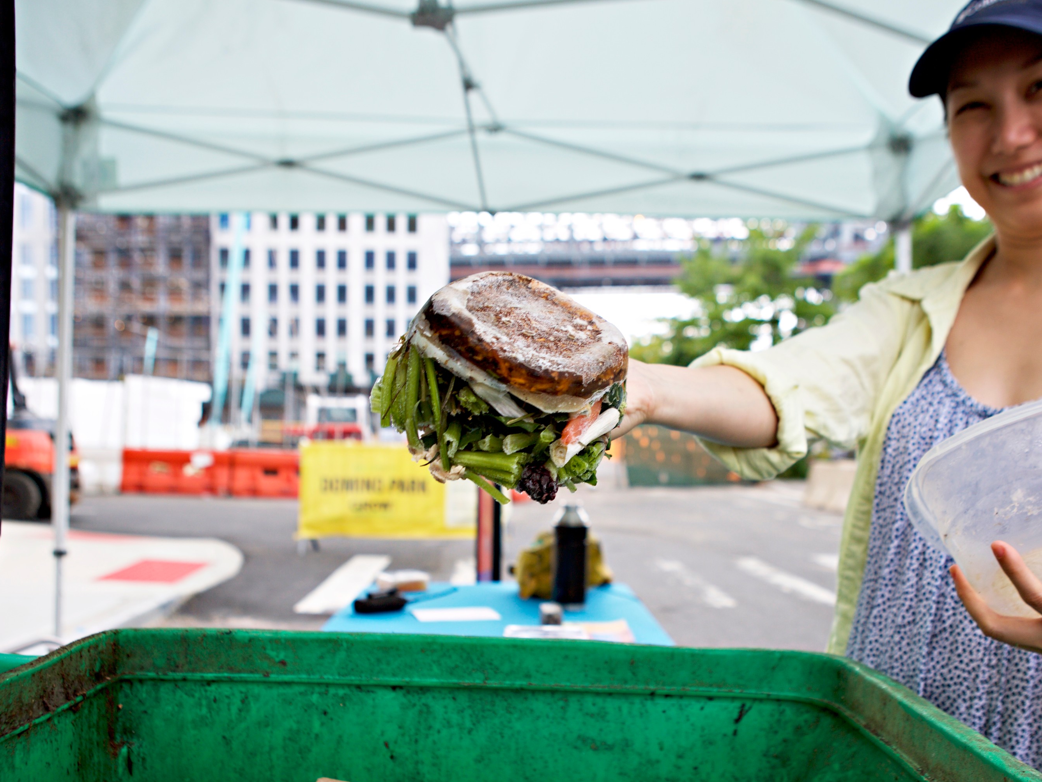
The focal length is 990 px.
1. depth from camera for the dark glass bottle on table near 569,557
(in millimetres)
2376 mm.
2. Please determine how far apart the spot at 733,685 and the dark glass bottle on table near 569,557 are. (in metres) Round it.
1.35 m.
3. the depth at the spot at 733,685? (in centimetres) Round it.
106 cm.
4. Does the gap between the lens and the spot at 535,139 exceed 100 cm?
Yes.
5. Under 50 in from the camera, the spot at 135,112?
No.
